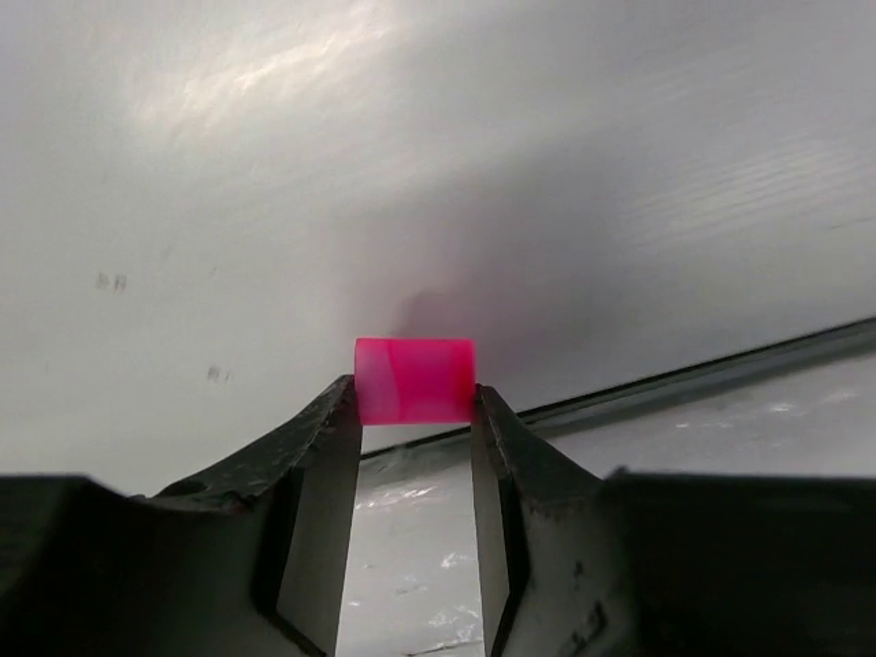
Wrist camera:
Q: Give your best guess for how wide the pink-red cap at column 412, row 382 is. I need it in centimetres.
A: 2.2
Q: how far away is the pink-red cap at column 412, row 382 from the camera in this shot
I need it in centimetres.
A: 13.9
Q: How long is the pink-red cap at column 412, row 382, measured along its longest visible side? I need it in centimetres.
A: 3.1
